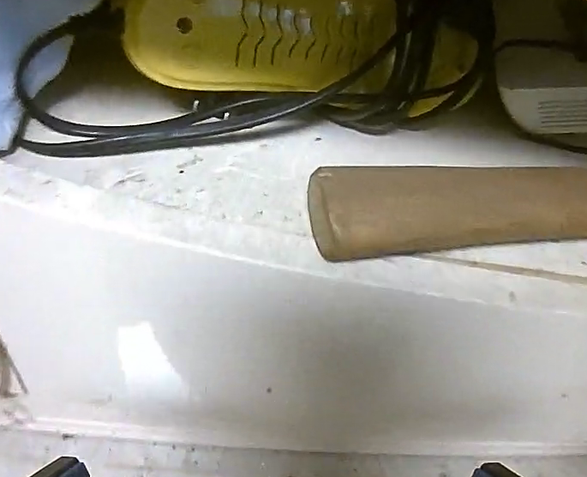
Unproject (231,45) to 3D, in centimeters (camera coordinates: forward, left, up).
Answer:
(21.6, 2.1, 6.7)

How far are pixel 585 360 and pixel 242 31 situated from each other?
0.19 metres

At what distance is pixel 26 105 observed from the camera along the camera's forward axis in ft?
0.73

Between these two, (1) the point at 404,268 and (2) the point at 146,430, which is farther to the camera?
(2) the point at 146,430

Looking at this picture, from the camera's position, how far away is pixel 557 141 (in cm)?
27.4

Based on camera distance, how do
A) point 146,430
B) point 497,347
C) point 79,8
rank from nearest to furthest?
point 79,8, point 497,347, point 146,430

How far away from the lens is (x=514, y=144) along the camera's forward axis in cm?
27.0

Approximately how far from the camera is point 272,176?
236 mm

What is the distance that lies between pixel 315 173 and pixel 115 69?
97mm

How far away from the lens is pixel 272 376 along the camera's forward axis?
9.97 inches

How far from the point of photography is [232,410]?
0.28 meters

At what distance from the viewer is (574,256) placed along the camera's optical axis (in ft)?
0.77

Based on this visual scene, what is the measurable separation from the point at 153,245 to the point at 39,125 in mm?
81

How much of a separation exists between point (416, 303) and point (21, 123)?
164 millimetres

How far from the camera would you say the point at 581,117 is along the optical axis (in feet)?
0.85

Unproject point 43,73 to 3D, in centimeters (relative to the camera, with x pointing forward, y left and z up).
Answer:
(22.2, 9.2, 6.3)

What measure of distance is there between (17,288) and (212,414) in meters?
0.11

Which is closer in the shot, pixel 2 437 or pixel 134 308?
pixel 134 308

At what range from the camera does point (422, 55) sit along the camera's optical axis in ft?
0.76

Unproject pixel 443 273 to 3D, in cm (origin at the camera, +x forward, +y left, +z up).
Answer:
(21.8, -5.2, -1.1)

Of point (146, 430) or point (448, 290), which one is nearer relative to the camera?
point (448, 290)

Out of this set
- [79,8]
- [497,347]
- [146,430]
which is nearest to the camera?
[79,8]

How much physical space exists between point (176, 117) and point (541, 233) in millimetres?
139
